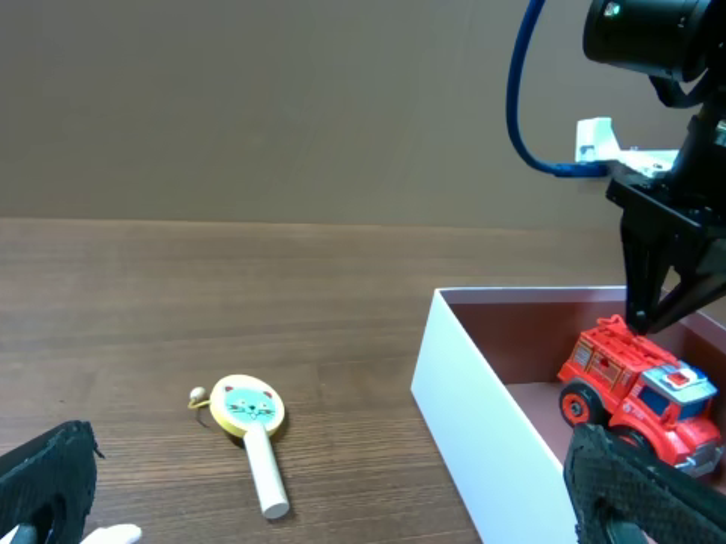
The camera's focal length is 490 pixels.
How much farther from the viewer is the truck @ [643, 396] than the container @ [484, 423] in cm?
4 centimetres
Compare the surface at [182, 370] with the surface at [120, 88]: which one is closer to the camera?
The surface at [182, 370]
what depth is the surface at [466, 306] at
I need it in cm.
34 centimetres
